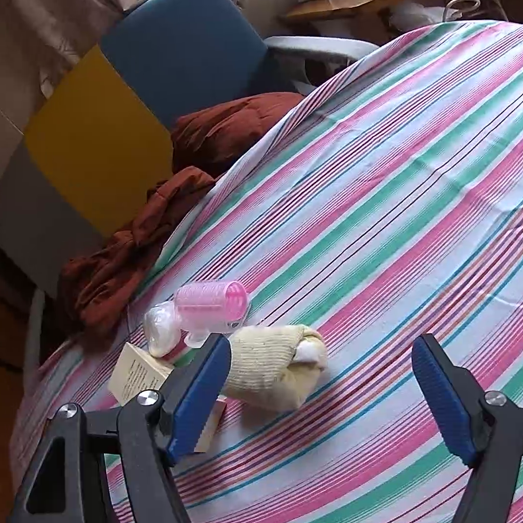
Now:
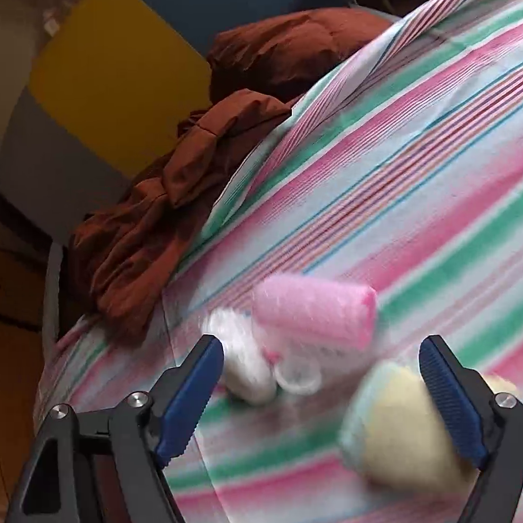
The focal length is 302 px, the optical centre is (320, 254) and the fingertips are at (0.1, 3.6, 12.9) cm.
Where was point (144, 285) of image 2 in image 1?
[115, 301]
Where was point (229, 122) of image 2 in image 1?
[174, 190]
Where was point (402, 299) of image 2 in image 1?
[263, 294]
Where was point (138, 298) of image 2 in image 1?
[110, 310]
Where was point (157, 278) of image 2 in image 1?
[124, 297]
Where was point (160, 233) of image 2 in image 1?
[128, 267]
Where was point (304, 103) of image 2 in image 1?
[225, 177]
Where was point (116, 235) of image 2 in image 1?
[97, 266]
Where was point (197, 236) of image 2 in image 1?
[152, 268]
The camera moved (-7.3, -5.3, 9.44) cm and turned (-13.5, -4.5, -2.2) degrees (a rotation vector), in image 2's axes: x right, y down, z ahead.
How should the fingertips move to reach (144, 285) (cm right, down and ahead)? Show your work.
Match in image 1: (115, 301)
Lens distortion: too large to triangulate
Estimated depth ~ 22.7 cm
Right of the camera ~ -15.1 cm
Down from the camera ~ 2.6 cm
Offset = (right, down, depth) - fingertips = (-15.1, 2.6, 22.7) - (0.1, 3.6, 12.9) = (-15.2, -1.0, 9.8) cm
Would closing now pinch that exact spot? no
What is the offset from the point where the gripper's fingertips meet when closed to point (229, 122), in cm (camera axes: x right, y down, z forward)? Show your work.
Match in image 1: (174, 190)
Lens distortion: too large to triangulate
Estimated depth ~ 21.8 cm
Right of the camera ~ -7.3 cm
Down from the camera ~ -10.7 cm
Offset = (right, down, depth) - fingertips = (-7.3, -10.7, 21.8) - (0.1, 3.6, 12.9) = (-7.4, -14.3, 8.9) cm
Would closing now pinch that exact spot? no
